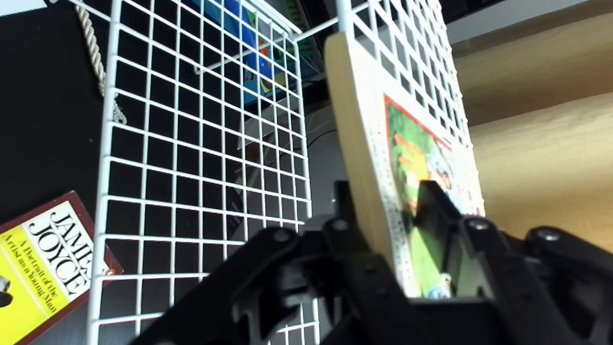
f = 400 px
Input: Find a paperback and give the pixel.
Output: [31, 281]
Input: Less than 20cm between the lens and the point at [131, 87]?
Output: no
